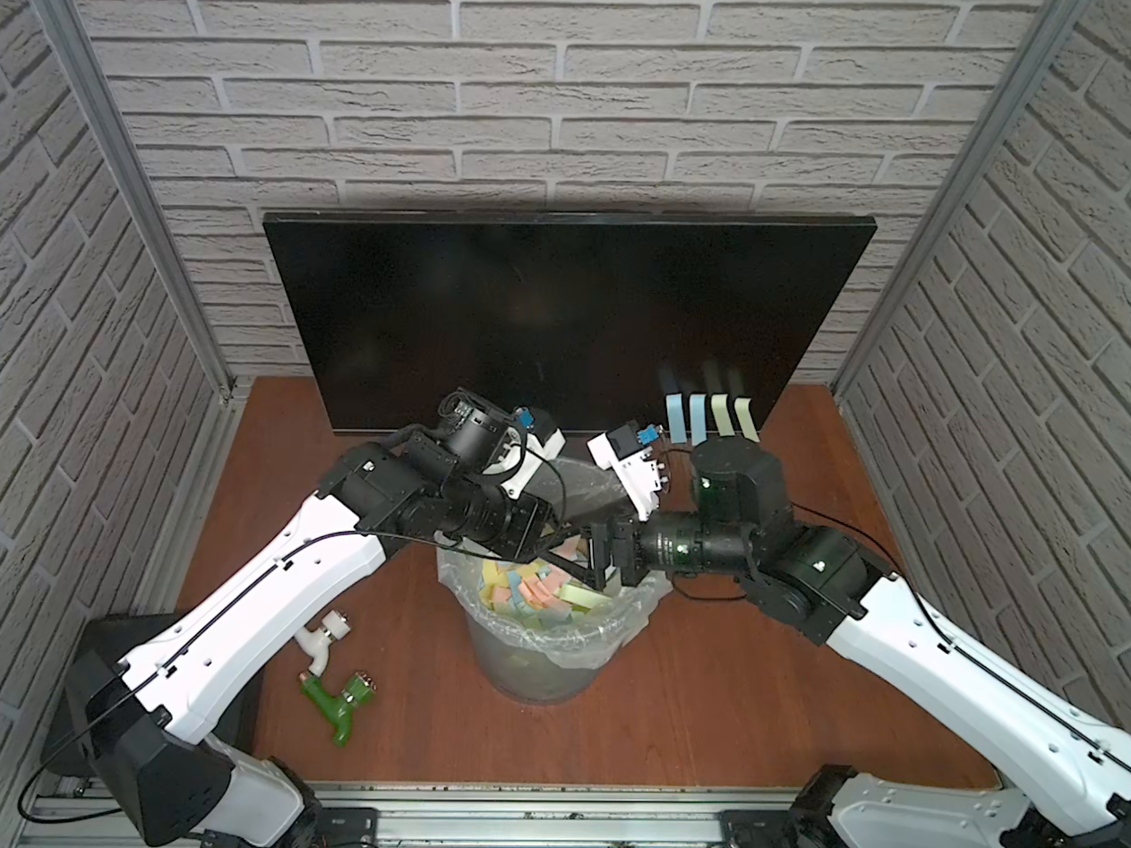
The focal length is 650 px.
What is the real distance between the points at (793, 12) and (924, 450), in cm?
66.7
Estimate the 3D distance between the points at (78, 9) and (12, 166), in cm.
22.7
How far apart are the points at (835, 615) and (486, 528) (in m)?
0.293
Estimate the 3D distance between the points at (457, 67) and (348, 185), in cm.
23.4
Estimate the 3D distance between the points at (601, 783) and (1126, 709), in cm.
57.5
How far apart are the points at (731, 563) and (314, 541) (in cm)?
34.9
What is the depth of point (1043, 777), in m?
0.418
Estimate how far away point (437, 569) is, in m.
0.684
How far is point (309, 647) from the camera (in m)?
0.894
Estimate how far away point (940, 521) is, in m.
0.990
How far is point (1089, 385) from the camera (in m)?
0.740
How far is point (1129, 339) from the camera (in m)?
0.692
